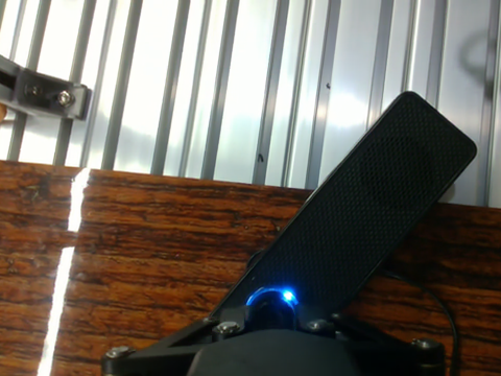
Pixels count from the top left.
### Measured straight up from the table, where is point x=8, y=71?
5 cm

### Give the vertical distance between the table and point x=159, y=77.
0 cm

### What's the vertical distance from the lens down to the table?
34 cm

